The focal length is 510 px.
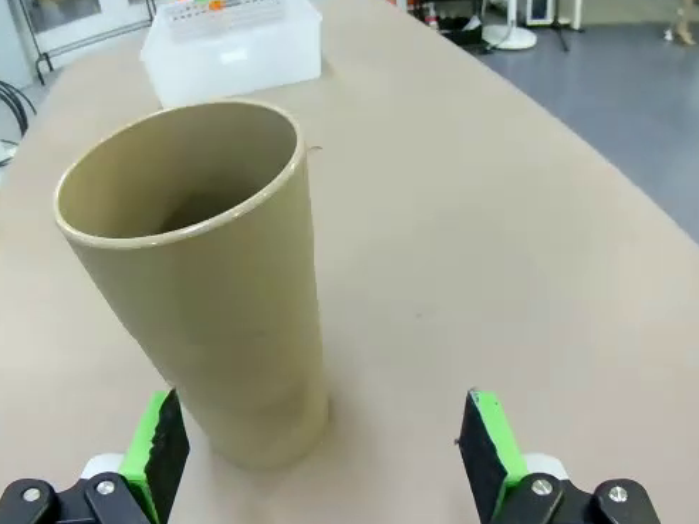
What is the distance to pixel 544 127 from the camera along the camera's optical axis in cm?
45.7

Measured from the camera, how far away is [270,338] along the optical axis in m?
0.17

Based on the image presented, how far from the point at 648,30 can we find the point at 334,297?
3887 millimetres

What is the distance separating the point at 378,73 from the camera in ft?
1.89

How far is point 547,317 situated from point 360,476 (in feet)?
0.48

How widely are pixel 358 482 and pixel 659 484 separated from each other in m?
0.15

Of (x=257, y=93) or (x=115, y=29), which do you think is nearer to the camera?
(x=257, y=93)

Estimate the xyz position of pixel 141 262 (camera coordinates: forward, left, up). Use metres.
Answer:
(0.129, 0.055, 0.000)

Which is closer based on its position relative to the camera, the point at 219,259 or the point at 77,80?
the point at 219,259

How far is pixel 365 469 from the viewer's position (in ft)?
0.78

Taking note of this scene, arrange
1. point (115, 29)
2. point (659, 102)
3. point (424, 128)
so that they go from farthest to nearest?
point (115, 29) → point (659, 102) → point (424, 128)

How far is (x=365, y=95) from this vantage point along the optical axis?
20.91 inches

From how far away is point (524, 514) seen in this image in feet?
0.29

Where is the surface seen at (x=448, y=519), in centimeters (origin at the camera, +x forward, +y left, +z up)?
(21.5, -4.6, -11.8)

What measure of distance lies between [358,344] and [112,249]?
0.619 feet

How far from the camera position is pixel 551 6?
2869mm

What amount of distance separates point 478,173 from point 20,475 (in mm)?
392

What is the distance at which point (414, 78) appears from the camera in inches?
21.93

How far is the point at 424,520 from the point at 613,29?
12.539 ft

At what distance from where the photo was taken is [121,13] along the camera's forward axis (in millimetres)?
3405

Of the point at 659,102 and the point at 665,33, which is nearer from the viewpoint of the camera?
the point at 659,102

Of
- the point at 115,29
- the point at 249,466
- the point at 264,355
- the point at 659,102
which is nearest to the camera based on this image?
the point at 264,355

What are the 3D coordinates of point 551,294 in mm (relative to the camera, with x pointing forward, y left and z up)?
(307, -127, -21)
